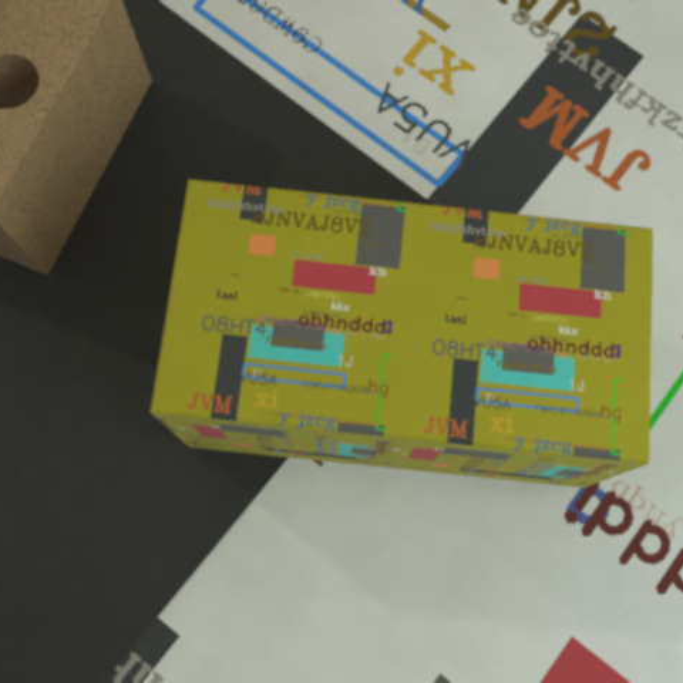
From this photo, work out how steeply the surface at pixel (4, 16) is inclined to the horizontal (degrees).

About 0 degrees

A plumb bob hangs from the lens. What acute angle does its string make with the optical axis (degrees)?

About 15 degrees

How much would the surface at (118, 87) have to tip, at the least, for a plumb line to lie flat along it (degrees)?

About 0 degrees

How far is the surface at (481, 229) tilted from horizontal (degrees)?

About 0 degrees

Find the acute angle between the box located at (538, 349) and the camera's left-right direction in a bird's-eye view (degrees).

About 6 degrees

